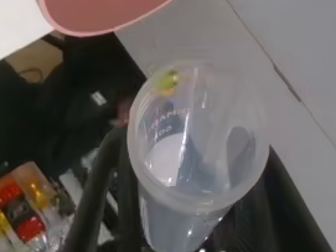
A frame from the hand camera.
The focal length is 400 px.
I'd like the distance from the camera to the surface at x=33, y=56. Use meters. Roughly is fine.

~1.33m

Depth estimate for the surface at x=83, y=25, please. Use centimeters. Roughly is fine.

~24cm

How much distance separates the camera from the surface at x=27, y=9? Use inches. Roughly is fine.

~13in

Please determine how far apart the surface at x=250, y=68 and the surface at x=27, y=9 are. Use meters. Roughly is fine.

~0.25m

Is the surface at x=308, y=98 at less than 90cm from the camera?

Yes

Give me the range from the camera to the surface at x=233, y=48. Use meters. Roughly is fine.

~0.47m

